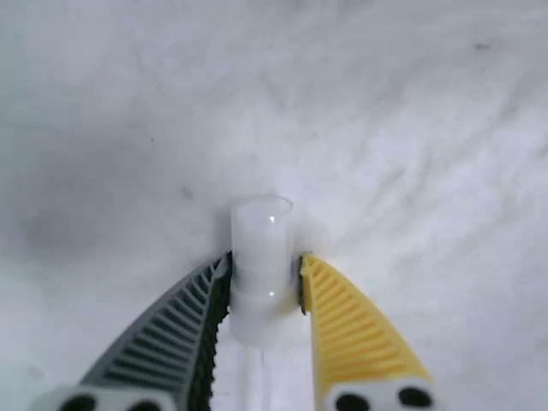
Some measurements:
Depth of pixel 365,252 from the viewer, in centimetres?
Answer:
13.0 centimetres.
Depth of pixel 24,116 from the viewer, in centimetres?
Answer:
11.3 centimetres.
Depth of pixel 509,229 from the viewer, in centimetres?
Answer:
12.8 centimetres.
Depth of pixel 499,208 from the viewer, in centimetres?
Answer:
12.5 centimetres.
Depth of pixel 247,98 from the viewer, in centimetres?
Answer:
11.3 centimetres.
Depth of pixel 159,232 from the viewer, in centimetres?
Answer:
12.6 centimetres.
